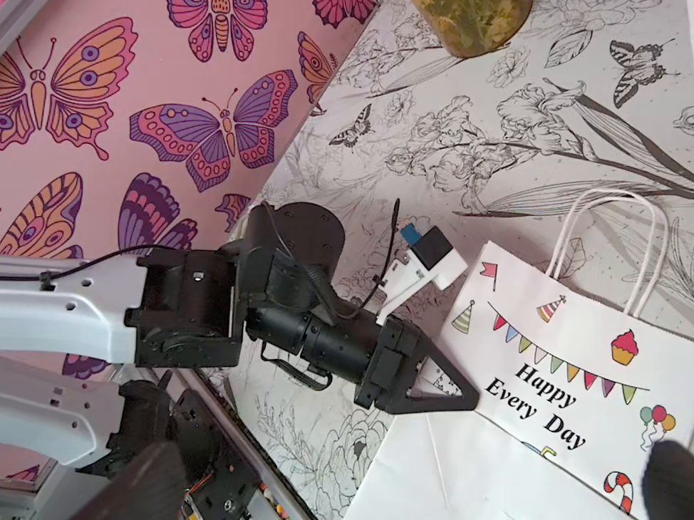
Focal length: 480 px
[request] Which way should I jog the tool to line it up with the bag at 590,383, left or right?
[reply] right
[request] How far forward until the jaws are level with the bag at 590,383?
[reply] 234mm
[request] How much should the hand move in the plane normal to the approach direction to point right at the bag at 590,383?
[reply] 148mm to the right, 220mm down
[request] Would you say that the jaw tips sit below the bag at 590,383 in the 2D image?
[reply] yes
